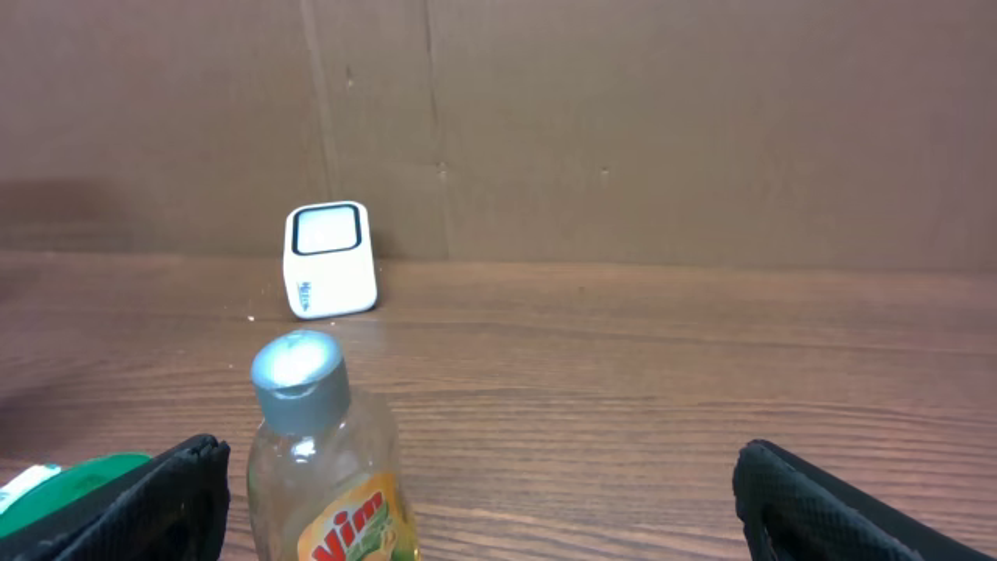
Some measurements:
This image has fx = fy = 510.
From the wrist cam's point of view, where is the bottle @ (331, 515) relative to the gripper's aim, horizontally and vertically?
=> left 5.9 centimetres and down 8.3 centimetres
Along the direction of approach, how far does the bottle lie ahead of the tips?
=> around 5.8 centimetres
